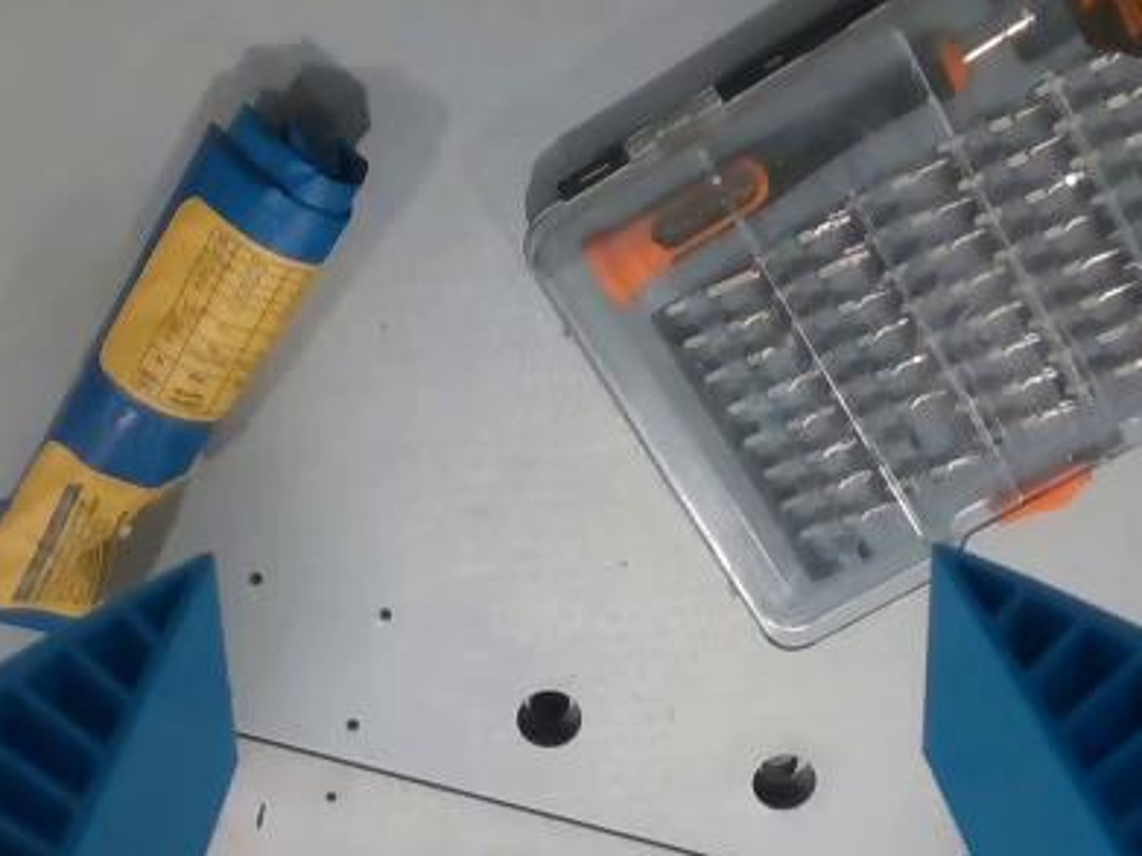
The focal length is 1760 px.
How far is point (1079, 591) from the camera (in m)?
0.484
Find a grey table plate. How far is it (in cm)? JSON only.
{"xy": [524, 530], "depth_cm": 47.5}
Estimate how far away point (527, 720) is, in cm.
50.3
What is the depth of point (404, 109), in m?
0.424
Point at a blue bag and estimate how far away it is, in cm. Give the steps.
Position in the image: (179, 346)
Opposite edges: (4, 620), (343, 71)
Size in pixels = √((343 - 4)² + (620 - 71)²) = 645 px
True size ≈ 16.2 cm
Depth = focal length · true size / size in pixels = 1760 · 16.2 / 645 = 44.2 cm
